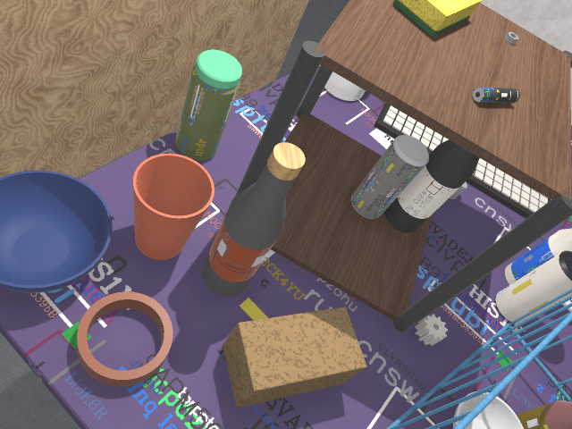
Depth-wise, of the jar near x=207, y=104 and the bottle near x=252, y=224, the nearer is the bottle.
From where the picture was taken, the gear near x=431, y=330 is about 64 centimetres away.
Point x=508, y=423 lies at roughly 60 centimetres from the camera.
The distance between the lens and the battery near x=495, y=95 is 46 centimetres.
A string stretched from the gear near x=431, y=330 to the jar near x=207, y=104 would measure 41 centimetres.
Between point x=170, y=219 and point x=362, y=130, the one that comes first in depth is point x=170, y=219.
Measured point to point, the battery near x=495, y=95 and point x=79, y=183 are 45 centimetres apart.
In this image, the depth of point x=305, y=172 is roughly 74 centimetres.
